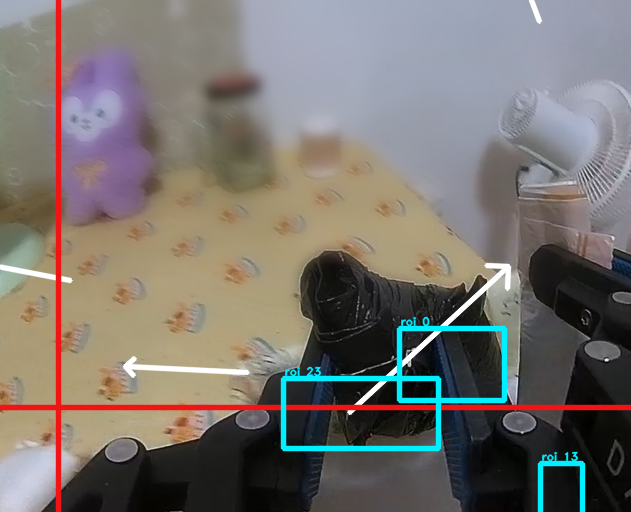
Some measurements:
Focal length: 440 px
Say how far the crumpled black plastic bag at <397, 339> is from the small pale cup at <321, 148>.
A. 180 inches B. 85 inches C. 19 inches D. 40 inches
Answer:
C.
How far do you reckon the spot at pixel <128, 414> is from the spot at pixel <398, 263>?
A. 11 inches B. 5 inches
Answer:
A.
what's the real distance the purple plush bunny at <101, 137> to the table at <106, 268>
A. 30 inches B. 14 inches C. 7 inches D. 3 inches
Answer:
C.
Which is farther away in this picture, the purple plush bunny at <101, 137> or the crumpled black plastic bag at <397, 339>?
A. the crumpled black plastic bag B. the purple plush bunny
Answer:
B.
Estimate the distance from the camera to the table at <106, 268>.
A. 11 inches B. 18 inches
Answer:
B.
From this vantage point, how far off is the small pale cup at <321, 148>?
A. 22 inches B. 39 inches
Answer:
A.
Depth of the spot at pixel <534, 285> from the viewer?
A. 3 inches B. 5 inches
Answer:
B.
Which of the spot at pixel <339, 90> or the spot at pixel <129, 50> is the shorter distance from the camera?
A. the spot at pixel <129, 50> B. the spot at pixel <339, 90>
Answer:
A.
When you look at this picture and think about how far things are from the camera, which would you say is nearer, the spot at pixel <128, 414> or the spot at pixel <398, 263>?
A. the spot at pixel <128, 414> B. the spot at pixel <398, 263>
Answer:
A.
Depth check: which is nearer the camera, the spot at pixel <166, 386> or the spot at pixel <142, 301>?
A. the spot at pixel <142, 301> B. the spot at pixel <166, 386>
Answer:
B.
